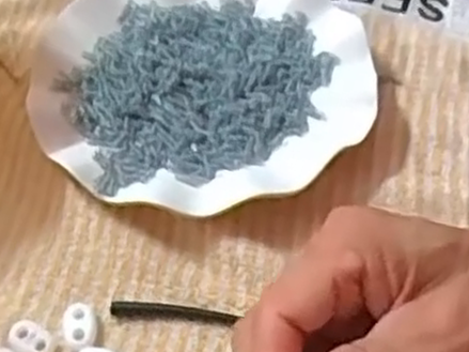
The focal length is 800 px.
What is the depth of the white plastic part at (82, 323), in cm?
36.2
